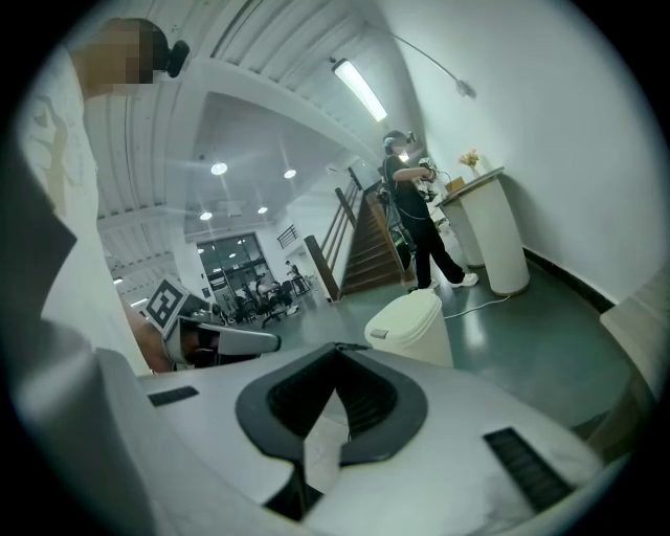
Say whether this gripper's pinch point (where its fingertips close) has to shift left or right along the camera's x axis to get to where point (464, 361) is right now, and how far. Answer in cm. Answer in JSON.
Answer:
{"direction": "right", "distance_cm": 63.3}

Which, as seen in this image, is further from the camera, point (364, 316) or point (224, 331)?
point (364, 316)

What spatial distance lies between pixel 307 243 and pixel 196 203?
17.468ft

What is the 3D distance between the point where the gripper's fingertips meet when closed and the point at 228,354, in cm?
15.1

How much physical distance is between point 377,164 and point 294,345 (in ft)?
14.588

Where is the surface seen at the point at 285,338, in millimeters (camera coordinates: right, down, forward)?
(-776, 1137, 2284)

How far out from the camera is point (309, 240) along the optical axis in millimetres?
2990

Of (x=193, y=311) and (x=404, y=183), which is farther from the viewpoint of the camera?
(x=404, y=183)

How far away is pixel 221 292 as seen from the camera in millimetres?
6020

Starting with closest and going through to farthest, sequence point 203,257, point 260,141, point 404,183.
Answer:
point 404,183
point 260,141
point 203,257

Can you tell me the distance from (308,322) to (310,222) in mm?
2066

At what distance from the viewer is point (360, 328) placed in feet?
5.178

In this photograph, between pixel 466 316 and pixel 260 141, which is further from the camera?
pixel 260 141

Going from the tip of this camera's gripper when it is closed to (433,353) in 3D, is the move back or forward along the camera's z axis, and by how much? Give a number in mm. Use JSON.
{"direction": "forward", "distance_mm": 339}

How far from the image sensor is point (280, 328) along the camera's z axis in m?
2.925

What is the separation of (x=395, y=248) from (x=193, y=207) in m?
7.061

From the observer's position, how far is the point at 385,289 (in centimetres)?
228.5

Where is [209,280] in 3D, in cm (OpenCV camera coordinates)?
(-558.4, 62.6, 597.4)

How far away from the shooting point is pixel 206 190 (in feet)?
14.382

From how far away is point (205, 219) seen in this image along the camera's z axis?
552.4cm

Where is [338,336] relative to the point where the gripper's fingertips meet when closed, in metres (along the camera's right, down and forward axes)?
(0.048, 0.717, 1.531)

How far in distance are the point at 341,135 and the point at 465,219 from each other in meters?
2.317

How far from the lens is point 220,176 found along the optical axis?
13.902ft

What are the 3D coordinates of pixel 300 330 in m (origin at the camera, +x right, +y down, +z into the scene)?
(-0.536, 1.016, 2.364)

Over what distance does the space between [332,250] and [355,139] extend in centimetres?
228.6

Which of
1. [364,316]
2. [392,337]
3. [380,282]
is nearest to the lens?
[392,337]

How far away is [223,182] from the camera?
451.9 centimetres
